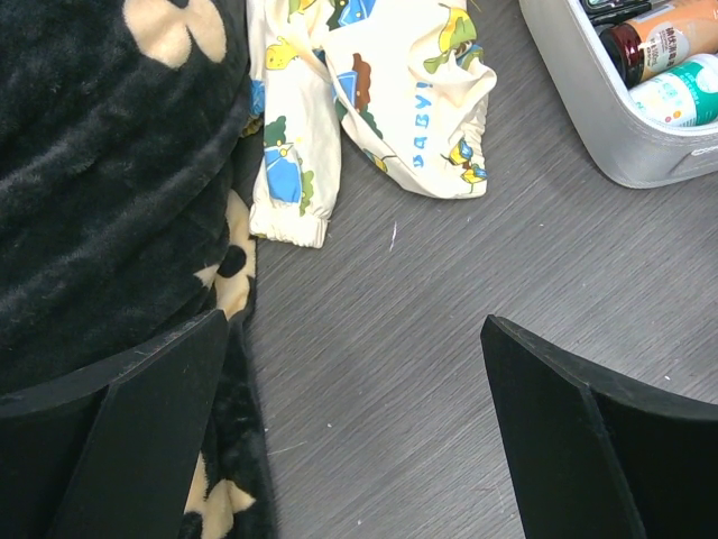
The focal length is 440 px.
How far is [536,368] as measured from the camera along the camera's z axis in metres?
0.104

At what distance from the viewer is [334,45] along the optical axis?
0.321 m

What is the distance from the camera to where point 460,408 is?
0.322 metres

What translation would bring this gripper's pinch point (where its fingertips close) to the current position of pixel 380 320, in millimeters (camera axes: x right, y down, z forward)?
(19, 22, 203)

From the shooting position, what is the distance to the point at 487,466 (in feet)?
1.016

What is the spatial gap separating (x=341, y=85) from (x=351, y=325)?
18.3 cm

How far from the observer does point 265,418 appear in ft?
1.199

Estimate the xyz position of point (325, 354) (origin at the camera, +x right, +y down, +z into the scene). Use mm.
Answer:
(-27, 68, 361)

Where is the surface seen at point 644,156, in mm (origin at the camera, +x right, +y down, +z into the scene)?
(176, -71, 269)

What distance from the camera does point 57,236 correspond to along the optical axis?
0.754 feet

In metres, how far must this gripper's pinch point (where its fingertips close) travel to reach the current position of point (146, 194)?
0.184

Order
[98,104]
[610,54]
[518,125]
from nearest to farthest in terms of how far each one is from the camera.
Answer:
1. [98,104]
2. [610,54]
3. [518,125]

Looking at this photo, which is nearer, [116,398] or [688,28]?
[116,398]

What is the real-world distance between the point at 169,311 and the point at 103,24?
0.168 metres

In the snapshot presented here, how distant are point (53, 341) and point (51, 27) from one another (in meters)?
0.160

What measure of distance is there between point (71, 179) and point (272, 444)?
244 mm

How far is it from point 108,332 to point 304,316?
15.6 centimetres

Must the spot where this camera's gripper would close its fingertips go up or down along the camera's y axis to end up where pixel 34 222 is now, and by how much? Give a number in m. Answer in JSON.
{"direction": "up", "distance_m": 0.042}

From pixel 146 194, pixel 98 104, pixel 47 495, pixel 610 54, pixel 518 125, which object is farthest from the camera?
pixel 518 125

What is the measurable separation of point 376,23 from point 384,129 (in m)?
0.074

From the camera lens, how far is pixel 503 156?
348 mm

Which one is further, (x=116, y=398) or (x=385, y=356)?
(x=385, y=356)

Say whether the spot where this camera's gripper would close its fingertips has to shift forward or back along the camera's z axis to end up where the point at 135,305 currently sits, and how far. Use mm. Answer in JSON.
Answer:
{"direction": "forward", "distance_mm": 115}

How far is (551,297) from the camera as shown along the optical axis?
0.318 meters

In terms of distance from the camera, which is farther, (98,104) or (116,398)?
(98,104)

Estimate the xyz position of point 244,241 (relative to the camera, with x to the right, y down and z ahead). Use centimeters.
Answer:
(-10.2, -2.6, 38.7)

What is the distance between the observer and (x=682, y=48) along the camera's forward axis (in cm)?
28.4
